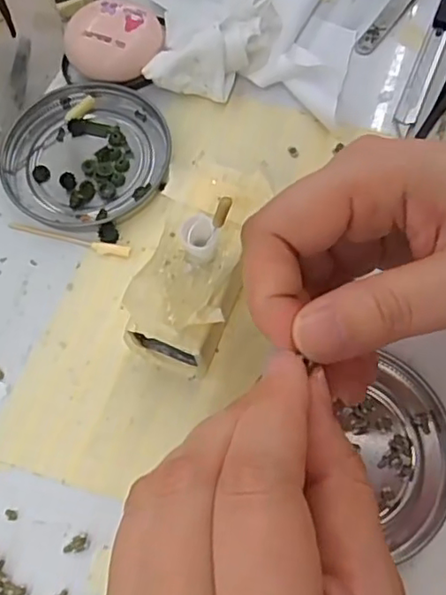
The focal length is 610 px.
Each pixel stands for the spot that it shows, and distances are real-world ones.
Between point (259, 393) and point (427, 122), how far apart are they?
19.7cm

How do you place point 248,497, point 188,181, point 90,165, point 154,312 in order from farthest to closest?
point 90,165 → point 188,181 → point 154,312 → point 248,497

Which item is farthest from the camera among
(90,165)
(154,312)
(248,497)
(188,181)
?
(90,165)

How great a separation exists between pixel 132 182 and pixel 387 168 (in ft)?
0.475

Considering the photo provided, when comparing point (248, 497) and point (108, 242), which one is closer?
point (248, 497)

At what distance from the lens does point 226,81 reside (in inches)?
11.51

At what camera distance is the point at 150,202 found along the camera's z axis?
278 millimetres

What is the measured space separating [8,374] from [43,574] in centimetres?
7.7

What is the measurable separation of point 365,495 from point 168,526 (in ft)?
0.176

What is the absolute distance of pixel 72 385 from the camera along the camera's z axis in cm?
25.3

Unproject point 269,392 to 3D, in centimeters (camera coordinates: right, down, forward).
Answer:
(1.1, 2.3, 15.0)

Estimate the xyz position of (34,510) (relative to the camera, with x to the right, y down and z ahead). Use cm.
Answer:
(-7.1, 8.0, 23.7)

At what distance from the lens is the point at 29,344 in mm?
259

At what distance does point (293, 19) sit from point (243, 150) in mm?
82

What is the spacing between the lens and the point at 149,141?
0.962 feet

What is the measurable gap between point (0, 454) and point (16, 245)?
9.1 centimetres

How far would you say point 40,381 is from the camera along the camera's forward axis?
0.254 meters

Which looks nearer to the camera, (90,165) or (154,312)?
(154,312)

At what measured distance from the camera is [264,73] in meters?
0.297

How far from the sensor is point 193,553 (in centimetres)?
12.8

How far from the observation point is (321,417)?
16.2 centimetres

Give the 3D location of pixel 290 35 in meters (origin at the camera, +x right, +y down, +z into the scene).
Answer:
(0.035, -0.137, 0.305)

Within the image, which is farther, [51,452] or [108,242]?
[108,242]
